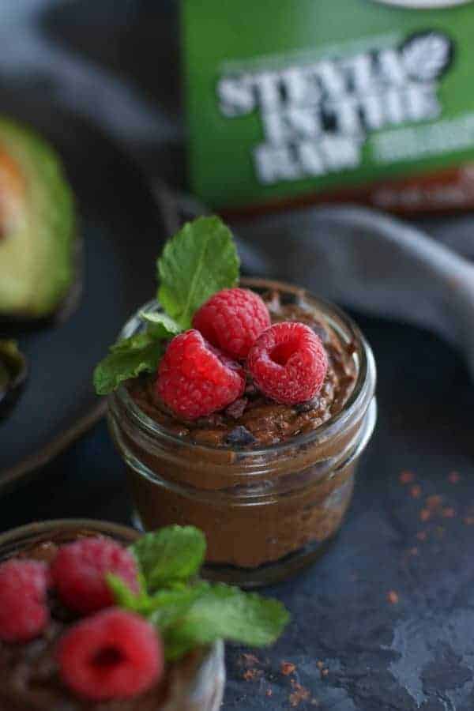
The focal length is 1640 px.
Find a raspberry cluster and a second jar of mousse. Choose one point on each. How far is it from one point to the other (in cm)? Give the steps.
Raspberry cluster: pixel (235, 345), depth: about 41.9 cm
Second jar of mousse: pixel (256, 453), depth: about 40.9 cm
Gap in the image plane: about 2.7 cm
Depth gap = 41.9 - 40.9 = 1.0 cm
Total distance = sqrt(gap in the image plane^2 + depth gap^2) = sqrt(2.7^2 + 1.0^2) = 2.9 cm
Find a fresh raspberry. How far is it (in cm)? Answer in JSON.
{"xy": [110, 656], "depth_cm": 35.2}
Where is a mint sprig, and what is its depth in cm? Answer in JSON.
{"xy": [194, 597], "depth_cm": 36.9}
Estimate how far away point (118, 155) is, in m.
0.565
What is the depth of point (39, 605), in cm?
36.4
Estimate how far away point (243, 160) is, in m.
0.555
